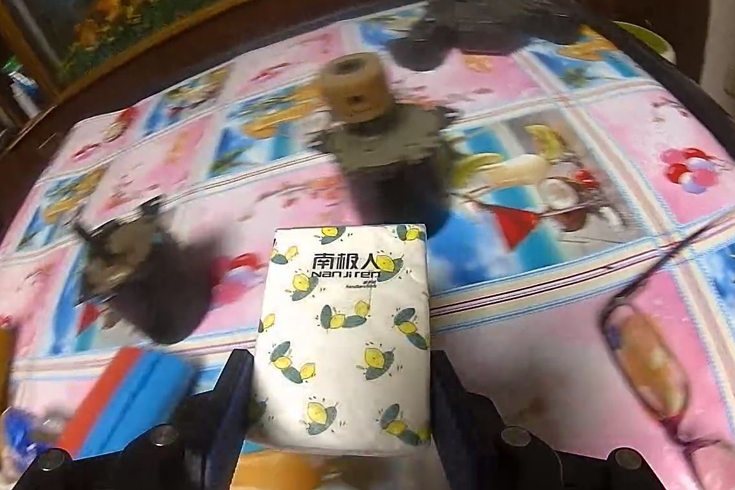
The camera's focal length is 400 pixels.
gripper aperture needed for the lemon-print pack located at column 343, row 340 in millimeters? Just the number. 51
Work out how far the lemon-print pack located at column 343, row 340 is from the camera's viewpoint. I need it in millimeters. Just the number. 113
